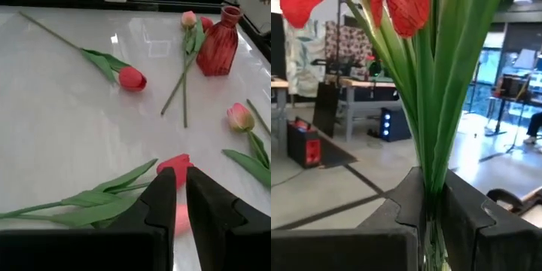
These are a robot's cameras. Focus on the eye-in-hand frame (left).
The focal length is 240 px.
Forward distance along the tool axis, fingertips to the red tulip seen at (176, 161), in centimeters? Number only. 16.5
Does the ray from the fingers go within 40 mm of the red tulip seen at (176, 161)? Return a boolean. false
